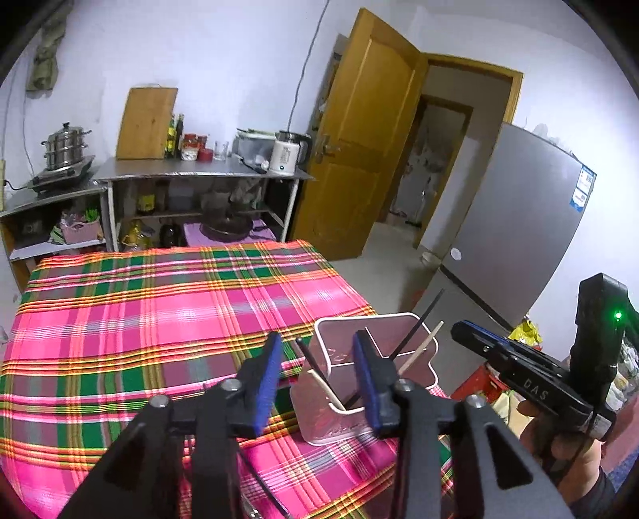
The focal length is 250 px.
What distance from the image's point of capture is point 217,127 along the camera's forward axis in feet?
4.078

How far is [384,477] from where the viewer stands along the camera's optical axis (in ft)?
0.748

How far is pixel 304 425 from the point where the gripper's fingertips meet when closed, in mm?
207

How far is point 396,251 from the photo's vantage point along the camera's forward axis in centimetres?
269.9

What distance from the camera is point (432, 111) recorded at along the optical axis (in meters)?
2.563

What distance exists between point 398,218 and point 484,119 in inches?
79.38

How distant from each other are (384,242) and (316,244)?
127.8 cm

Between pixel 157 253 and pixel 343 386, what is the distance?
1.551 ft

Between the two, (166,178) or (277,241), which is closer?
(166,178)

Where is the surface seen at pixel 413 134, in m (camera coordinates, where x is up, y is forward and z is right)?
(1.930, 2.803, 1.359)

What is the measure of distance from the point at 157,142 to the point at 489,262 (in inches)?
70.25

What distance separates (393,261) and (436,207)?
0.985 m

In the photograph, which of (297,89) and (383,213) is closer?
(297,89)

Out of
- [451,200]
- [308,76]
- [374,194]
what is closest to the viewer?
[308,76]

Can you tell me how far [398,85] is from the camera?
1.304 metres

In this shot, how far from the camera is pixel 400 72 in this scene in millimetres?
1229

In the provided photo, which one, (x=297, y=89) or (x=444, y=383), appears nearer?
(x=444, y=383)

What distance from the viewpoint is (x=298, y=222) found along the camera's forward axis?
162.0cm

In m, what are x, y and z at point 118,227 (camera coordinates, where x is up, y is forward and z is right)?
(0.251, 0.987, -1.060)

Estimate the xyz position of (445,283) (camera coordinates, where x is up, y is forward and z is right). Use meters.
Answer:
(-0.044, 1.051, 0.618)

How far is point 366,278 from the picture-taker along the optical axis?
2023 millimetres

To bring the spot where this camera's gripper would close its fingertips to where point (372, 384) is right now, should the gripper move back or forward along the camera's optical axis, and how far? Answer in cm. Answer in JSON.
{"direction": "back", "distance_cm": 5.1}

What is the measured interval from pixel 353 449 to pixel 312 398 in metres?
0.108

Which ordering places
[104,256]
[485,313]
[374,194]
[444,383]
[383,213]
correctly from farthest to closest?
[383,213] → [374,194] → [444,383] → [485,313] → [104,256]

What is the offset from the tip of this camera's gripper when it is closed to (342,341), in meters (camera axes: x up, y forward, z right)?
(-0.045, 0.152, 0.032)

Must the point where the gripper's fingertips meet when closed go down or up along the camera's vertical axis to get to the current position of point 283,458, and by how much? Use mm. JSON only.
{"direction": "down", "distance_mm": 185}

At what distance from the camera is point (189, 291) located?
0.408m
